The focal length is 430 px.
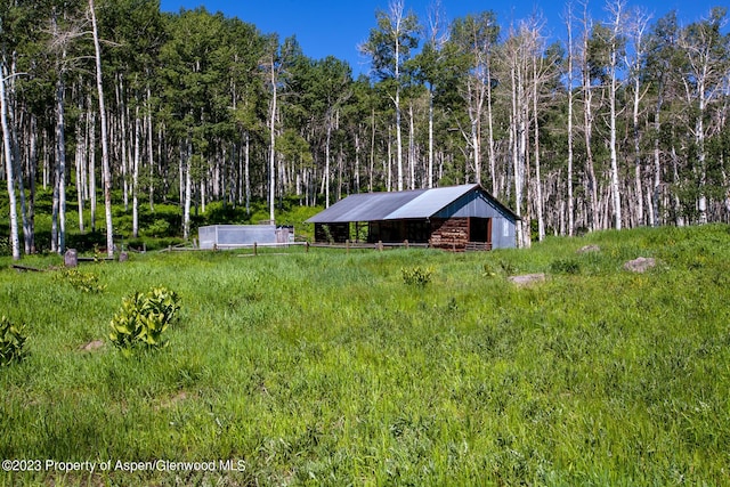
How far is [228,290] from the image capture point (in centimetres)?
1173

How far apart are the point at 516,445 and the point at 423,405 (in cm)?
107

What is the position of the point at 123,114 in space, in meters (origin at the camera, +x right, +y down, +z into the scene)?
(-24.57, -13.13, 43.59)

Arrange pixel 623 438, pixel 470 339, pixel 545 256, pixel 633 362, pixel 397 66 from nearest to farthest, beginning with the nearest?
pixel 623 438
pixel 633 362
pixel 470 339
pixel 545 256
pixel 397 66

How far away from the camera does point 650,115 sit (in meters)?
42.3

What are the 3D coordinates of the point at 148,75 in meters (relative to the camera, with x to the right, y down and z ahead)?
(-19.43, -15.07, 38.47)

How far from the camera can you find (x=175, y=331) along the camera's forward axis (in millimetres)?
7688

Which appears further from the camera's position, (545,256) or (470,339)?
(545,256)

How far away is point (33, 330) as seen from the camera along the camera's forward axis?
8195mm

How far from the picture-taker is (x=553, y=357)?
18.4 feet

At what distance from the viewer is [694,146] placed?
31438 mm

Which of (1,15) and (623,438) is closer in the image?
(623,438)

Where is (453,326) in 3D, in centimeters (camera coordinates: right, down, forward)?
(152, 143, 736)

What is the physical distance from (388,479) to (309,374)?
7.53 ft

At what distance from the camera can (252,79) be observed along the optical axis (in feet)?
148

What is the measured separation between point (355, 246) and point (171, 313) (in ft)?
70.5

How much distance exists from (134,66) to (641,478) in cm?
4561

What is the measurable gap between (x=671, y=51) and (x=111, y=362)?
4372cm

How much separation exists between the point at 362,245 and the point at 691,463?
26020 millimetres

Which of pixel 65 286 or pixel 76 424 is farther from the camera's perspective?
pixel 65 286

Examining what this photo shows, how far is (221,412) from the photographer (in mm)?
4379

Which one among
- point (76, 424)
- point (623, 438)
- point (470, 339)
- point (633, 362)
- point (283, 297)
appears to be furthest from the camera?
point (283, 297)

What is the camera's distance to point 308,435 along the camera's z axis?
151 inches
